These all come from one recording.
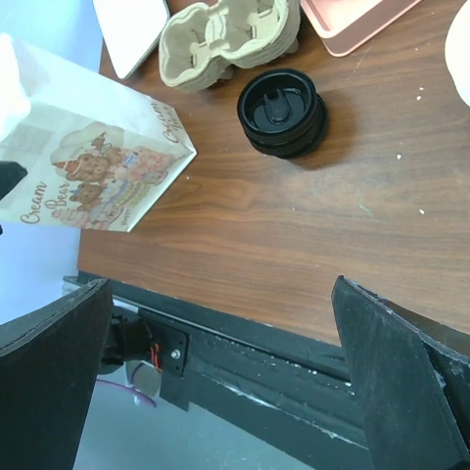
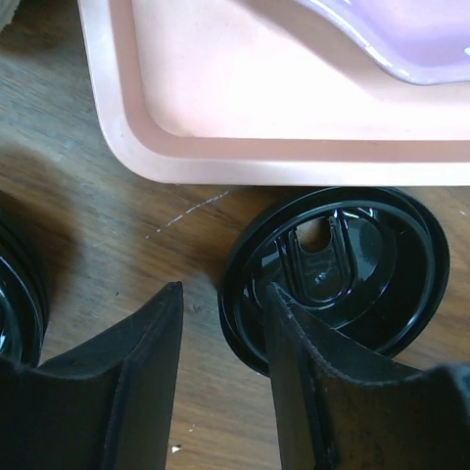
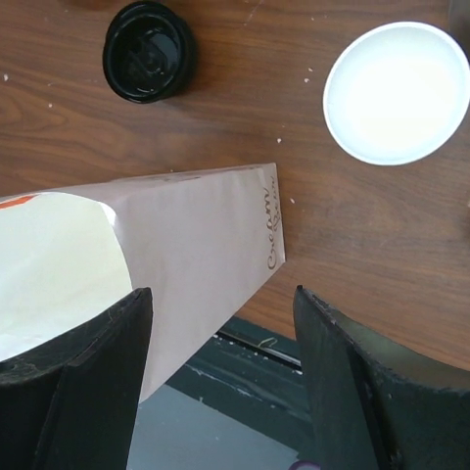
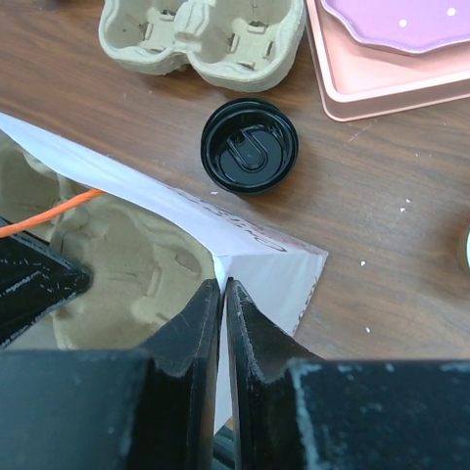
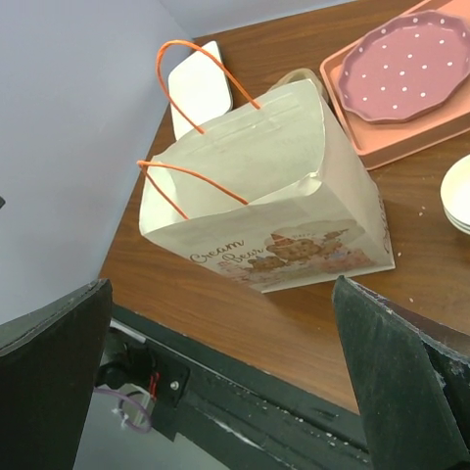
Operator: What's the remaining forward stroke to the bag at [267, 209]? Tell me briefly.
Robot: About 0.178 meters along the axis.
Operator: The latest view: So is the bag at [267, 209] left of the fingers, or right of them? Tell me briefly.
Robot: My answer: right.
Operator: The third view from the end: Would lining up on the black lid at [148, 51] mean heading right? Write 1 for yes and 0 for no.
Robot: 0
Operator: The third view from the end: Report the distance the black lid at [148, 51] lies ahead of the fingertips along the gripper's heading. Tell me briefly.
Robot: About 0.311 meters.
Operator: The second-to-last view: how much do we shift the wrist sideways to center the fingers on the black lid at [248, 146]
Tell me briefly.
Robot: Should be 0.024 meters to the right.
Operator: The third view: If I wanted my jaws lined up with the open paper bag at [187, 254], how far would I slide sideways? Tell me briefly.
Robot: It's 0.022 meters to the left.
